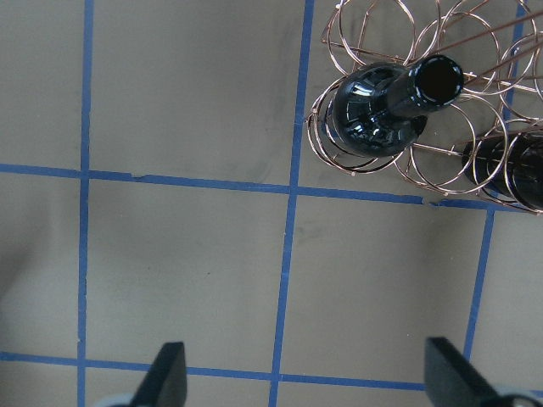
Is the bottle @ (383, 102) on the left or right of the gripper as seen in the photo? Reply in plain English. For alignment with the bottle @ (383, 102), the direction of travel is right.
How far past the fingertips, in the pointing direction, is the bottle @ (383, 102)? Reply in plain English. Looking down the gripper's axis, the fingertips are behind the bottle @ (383, 102) by 0.106 m.
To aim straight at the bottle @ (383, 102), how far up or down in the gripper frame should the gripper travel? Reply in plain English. To line the gripper up with the bottle @ (383, 102) in its own frame, it must move 0.116 m up.
